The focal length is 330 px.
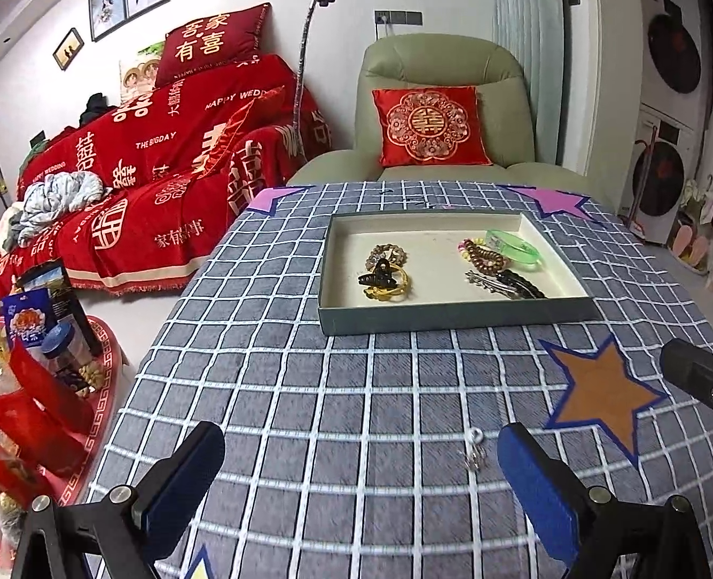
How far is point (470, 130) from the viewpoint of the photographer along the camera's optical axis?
1097 millimetres

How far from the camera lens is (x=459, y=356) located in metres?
0.280

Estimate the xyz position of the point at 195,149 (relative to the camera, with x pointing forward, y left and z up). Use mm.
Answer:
(1468, 832, 753)

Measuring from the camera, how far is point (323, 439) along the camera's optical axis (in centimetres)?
23.0

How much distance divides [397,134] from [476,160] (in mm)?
304

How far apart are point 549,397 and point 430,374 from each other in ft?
0.361

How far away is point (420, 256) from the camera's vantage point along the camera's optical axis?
414 millimetres

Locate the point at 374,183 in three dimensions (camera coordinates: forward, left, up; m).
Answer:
(0.662, -0.037, 0.221)

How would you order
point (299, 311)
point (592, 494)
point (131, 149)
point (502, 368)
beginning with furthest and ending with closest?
point (131, 149) > point (299, 311) > point (502, 368) > point (592, 494)

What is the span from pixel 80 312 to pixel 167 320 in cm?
42.8

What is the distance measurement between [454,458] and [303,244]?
35.2 cm

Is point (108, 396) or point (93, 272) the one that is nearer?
point (108, 396)

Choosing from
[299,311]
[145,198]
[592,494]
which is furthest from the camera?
[145,198]

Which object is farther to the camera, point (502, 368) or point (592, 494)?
point (502, 368)

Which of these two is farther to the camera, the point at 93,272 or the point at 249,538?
the point at 93,272

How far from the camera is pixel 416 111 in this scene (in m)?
1.112

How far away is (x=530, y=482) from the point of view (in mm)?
74

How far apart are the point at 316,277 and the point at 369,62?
1340mm

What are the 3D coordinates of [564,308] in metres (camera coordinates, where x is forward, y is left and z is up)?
(0.294, -0.216, -0.014)

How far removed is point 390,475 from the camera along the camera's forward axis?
0.202 metres

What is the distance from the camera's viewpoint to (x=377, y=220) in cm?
46.9

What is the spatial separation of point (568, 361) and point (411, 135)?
41.85 inches

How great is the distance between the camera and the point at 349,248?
0.445 m
